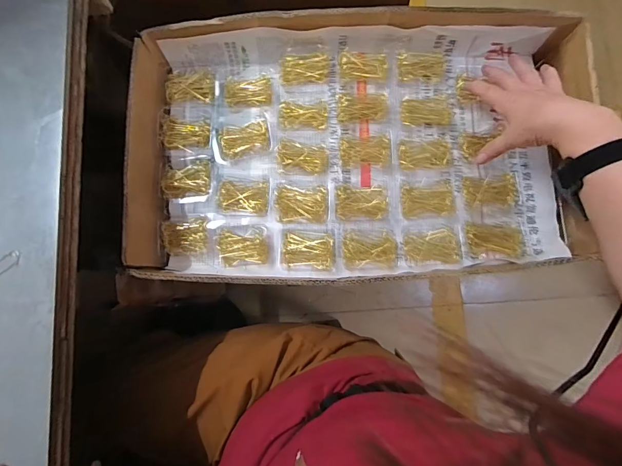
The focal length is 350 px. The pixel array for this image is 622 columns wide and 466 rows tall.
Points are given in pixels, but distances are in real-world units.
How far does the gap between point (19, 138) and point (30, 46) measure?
0.107m

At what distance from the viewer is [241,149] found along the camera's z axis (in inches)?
20.23

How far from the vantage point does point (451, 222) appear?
488mm

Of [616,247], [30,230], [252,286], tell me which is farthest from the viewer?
[252,286]

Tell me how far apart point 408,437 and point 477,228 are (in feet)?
0.899

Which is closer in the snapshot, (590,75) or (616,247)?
(616,247)

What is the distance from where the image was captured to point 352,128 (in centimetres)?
51.0

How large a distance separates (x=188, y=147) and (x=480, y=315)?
117.3 centimetres

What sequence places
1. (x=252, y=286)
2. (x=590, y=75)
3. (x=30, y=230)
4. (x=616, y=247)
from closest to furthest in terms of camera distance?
(x=616, y=247) → (x=30, y=230) → (x=590, y=75) → (x=252, y=286)

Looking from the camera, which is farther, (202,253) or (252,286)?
(252,286)

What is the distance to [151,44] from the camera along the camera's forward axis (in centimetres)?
47.9

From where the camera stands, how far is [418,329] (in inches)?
43.80

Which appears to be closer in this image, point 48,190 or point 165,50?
point 48,190

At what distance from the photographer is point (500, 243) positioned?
1.538 ft

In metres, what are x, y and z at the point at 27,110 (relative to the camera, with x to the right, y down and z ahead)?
(-0.308, -0.134, 0.380)

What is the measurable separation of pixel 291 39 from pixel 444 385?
1041mm

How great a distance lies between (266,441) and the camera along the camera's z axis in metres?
0.401

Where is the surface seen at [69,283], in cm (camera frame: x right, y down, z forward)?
(-25.6, 5.4, 37.1)

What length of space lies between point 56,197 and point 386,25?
0.471 metres

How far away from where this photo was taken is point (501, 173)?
0.476 m

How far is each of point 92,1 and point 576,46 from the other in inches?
25.32

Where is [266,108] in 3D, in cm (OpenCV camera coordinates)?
(-6.6, -18.3, 51.4)

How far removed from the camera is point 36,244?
1.194ft
